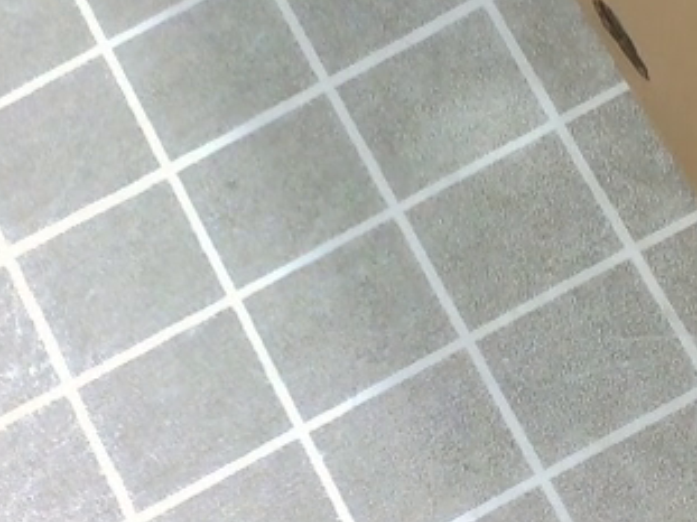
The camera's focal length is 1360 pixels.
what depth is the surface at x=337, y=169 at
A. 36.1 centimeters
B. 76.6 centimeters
A
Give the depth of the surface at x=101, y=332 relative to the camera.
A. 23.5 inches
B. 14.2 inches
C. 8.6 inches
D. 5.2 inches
B
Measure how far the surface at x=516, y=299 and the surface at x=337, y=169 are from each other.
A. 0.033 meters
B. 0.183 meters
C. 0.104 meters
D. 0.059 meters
D
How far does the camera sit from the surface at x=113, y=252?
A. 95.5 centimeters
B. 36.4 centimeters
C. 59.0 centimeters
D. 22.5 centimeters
B
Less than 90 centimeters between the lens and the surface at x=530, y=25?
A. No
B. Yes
B
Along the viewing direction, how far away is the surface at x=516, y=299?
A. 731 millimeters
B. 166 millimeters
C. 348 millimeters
C
